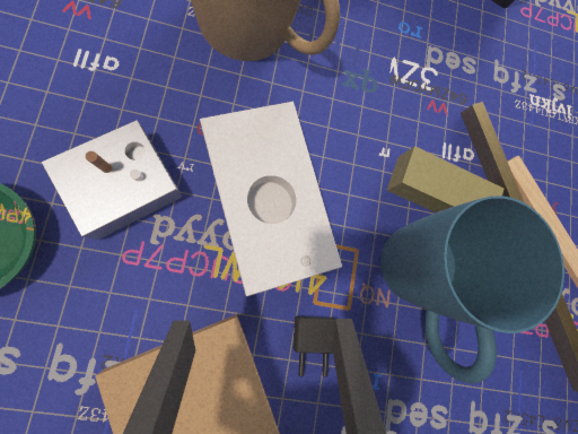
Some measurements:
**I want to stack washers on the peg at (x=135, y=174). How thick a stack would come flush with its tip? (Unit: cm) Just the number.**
0.7

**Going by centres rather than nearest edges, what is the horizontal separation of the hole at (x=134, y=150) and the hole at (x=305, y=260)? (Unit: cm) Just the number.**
14.9

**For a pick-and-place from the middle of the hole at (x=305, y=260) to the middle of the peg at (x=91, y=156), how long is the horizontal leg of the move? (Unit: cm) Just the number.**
15.8

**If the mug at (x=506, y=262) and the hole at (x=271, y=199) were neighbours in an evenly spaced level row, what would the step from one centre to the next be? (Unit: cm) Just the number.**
14.1

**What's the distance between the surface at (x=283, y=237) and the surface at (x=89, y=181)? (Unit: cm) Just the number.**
14.2

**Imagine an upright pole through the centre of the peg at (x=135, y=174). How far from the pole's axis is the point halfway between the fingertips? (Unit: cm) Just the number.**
12.7

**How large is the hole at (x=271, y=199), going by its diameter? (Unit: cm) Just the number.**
3.8

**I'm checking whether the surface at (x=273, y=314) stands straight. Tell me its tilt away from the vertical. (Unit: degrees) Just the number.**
90

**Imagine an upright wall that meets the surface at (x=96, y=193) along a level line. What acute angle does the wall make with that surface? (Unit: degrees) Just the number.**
90

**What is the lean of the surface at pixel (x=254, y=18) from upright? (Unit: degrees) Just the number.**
4

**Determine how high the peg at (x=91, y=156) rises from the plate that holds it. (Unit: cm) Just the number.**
2.5

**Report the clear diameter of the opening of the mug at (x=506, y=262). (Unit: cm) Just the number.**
7.8

